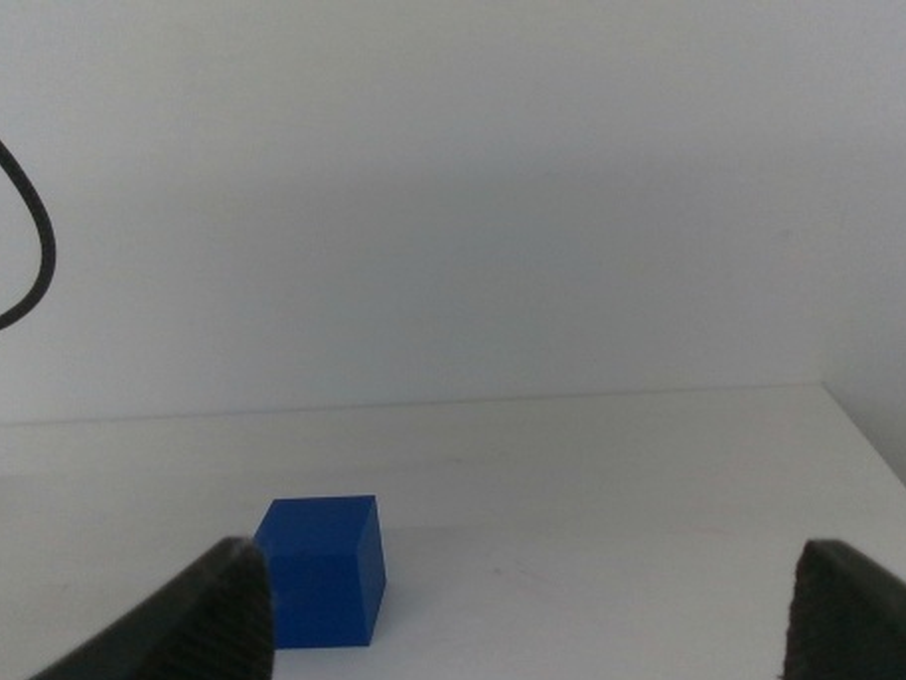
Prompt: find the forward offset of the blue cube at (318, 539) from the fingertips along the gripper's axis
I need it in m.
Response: 0.249

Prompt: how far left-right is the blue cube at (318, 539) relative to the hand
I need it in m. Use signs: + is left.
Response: 0.080

